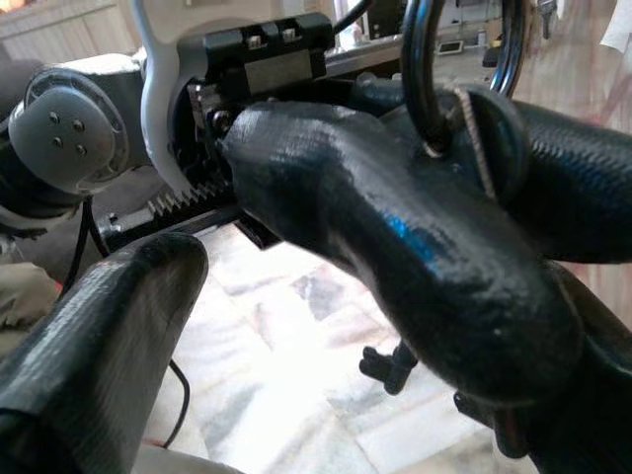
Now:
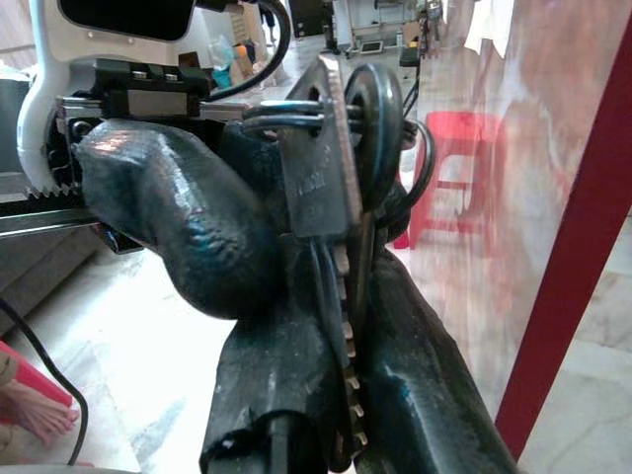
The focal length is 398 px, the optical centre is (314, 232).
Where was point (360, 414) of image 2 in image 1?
moved
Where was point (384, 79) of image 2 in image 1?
moved
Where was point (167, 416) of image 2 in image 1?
[234, 407]
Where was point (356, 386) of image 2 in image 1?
moved
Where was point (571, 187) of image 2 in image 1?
out of view
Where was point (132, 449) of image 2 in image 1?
[201, 435]
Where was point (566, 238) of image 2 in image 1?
out of view
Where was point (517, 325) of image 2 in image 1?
out of view
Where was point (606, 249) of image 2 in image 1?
out of view
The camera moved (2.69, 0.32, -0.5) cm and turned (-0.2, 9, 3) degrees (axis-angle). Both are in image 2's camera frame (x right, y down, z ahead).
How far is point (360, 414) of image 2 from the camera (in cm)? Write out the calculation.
Match in image 1: it moved, so can't triangulate
Estimated depth ≈ 6.2 cm
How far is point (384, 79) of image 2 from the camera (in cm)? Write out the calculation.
Match in image 1: it moved, so can't triangulate
Estimated depth ≈ 6.3 cm
